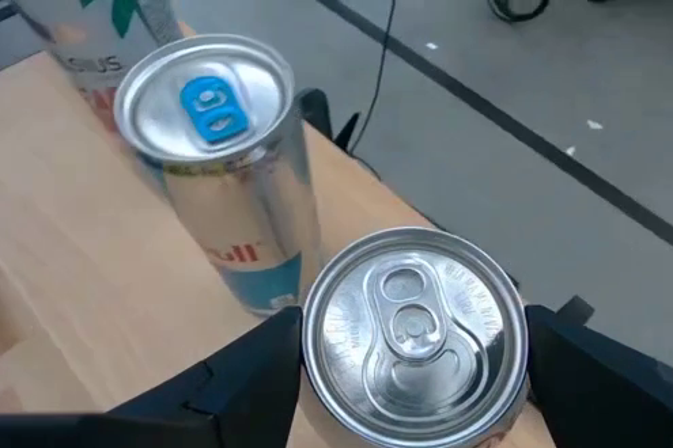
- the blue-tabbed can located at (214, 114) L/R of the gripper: Left
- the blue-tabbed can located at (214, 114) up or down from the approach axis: Up
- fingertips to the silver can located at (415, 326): 0.6 cm
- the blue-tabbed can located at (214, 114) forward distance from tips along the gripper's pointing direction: 3.9 cm
